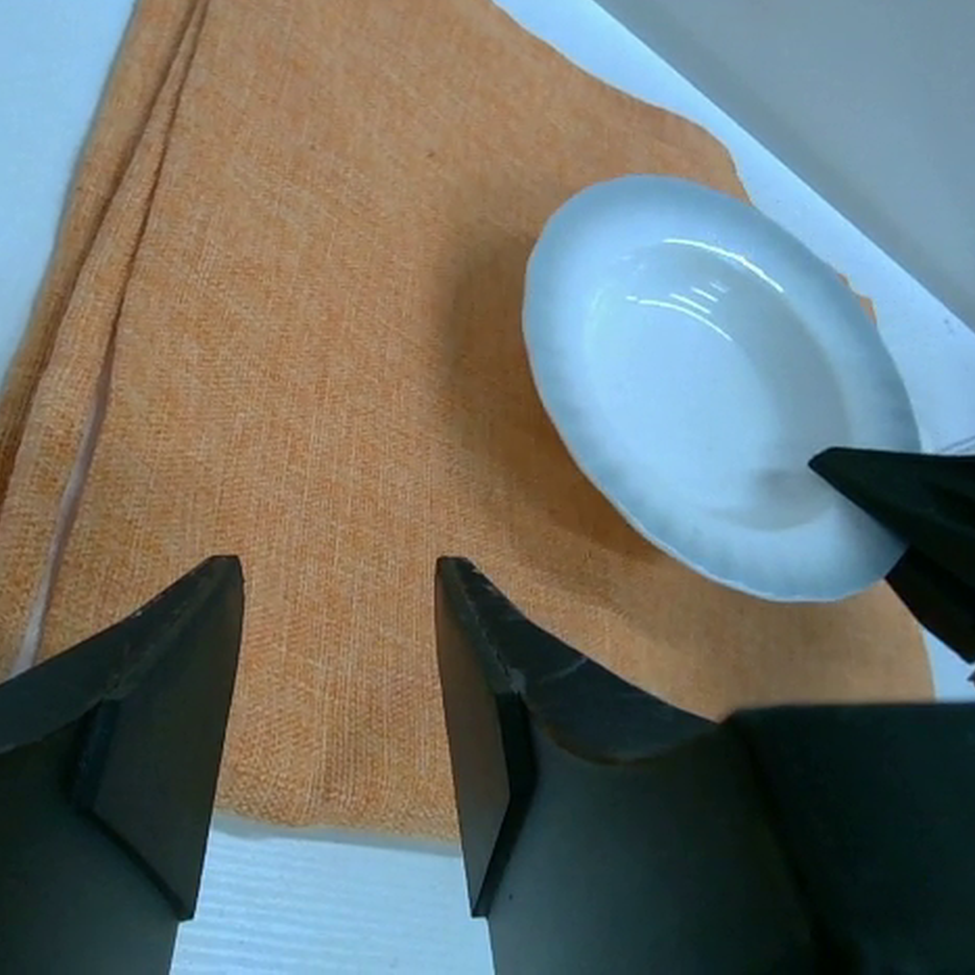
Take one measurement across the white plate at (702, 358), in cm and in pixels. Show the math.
Real span ≈ 18.0 cm
Edge pixels: (552, 217), (895, 560)
Apparent span = √((895 − 552)² + (560 − 217)²) = 485 px
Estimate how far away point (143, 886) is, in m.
0.09
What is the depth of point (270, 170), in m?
0.28
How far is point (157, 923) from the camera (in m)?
0.10
